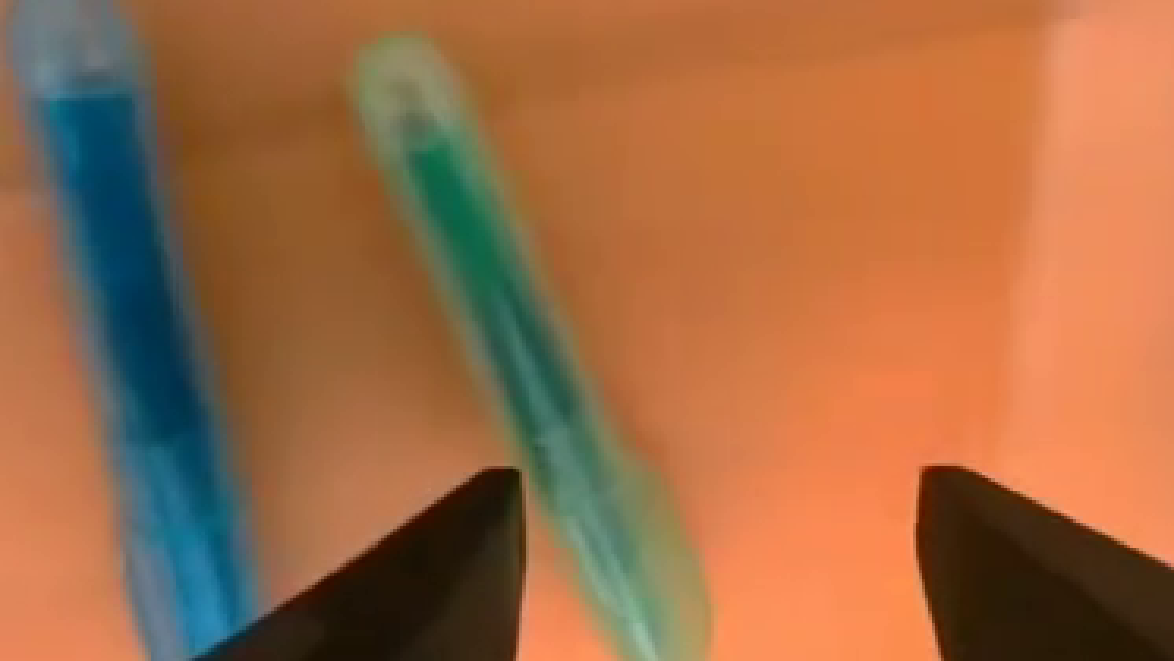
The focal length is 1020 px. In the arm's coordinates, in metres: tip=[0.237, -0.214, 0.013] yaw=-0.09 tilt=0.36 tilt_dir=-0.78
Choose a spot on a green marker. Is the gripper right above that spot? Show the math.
Green marker: pixel (539, 401)
Where the gripper would land: (671, 405)
Offset right in the image: about -0.017 m
Offset up in the image: about 0.006 m
Image right, in the arm's axes = (cos(yaw), sin(yaw)) = (cos(-0.09), sin(-0.09)) = (0.996, -0.090)
Image up, in the arm's axes = (-sin(yaw), cos(yaw)) = (0.090, 0.996)
Move = offset right * image right + offset up * image up = -0.017 * (0.996, -0.090) + 0.006 * (0.090, 0.996) = (-0.016, 0.008) m
Target = tip + move = (0.237, -0.214) + (-0.016, 0.008) = (0.221, -0.206) m
Distance to move = sqrt((-0.016)^2 + 0.008^2) = 0.018 m
Lined up (within 0.02 m)? 0.018 < 0.02, so yes
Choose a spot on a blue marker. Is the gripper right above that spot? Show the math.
Blue marker: pixel (143, 350)
Where the gripper would land: (671, 405)
Offset right in the image: about -0.057 m
Offset up in the image: about 0.019 m
Image right, in the arm's axes = (cos(yaw), sin(yaw)) = (cos(-0.09), sin(-0.09)) = (0.996, -0.090)
Image up, in the arm's axes = (-sin(yaw), cos(yaw)) = (0.090, 0.996)
Move = offset right * image right + offset up * image up = -0.057 * (0.996, -0.090) + 0.019 * (0.090, 0.996) = (-0.055, 0.024) m
Target = tip + move = (0.237, -0.214) + (-0.055, 0.024) = (0.182, -0.190) m
Distance to move = sqrt((-0.055)^2 + 0.024^2) = 0.060 m
Lined up (within 0.02 m)? 0.060 >= 0.02, so no
